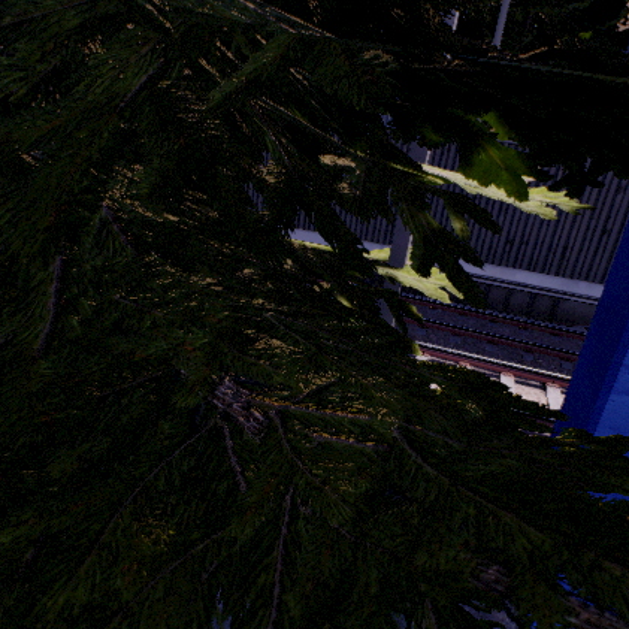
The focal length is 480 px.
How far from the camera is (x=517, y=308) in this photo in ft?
33.7

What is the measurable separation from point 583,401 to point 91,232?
3670mm

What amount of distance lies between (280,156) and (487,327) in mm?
10722

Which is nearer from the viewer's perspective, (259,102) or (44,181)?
(44,181)

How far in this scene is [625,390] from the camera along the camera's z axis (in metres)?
3.32

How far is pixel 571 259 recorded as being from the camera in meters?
9.83

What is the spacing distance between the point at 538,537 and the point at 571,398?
3.88 metres

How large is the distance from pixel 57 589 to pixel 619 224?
431 inches

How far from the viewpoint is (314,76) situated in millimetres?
1107

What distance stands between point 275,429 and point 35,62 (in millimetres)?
1041

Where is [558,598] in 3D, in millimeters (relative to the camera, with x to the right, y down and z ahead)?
(336, 394, 628)

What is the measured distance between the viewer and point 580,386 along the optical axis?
395 cm

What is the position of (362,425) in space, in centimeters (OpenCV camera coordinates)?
(11, 26, 109)

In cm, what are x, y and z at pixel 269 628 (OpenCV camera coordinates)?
(-7, 47, 66)

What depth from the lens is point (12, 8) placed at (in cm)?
132

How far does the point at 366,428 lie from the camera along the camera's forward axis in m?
1.09

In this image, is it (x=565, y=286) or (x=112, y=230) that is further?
(x=565, y=286)

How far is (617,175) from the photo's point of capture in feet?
9.60

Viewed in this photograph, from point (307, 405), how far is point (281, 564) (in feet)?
1.42

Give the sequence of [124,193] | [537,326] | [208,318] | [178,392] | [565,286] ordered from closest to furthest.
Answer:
[178,392]
[208,318]
[124,193]
[565,286]
[537,326]

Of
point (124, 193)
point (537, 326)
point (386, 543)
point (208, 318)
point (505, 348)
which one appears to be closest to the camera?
point (386, 543)

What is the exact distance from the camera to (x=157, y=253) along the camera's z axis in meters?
1.95

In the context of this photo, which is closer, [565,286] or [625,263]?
[625,263]
